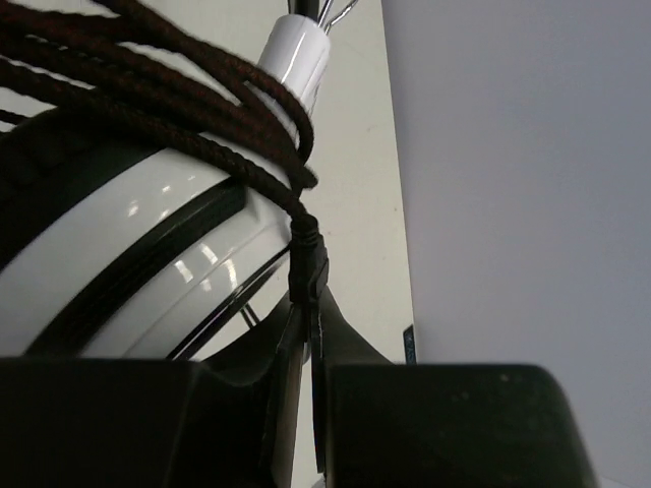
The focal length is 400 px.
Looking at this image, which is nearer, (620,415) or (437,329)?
(620,415)

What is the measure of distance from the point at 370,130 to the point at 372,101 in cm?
4.2

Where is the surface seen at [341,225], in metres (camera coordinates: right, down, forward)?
(0.021, -0.033, 0.536)

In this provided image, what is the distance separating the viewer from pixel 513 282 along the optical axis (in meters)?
0.562

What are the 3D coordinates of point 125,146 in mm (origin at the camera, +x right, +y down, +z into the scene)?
(-46, -24, 90)

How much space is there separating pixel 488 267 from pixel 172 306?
1.843 feet

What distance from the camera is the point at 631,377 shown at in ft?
1.627

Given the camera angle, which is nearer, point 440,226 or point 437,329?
point 440,226

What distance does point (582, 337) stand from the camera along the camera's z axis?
1.708 feet

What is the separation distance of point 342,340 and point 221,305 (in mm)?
32

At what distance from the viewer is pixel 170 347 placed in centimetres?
9.4

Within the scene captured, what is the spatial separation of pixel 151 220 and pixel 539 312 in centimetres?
57.8

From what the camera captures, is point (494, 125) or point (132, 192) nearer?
point (132, 192)

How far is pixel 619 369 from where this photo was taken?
0.501 metres

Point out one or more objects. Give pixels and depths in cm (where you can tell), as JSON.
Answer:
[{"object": "white ear cup", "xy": [153, 263], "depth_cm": 9.0}, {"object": "dark braided cord", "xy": [308, 266]}]

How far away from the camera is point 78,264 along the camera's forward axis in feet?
0.271

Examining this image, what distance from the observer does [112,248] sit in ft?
0.279

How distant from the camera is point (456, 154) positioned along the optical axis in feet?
1.852
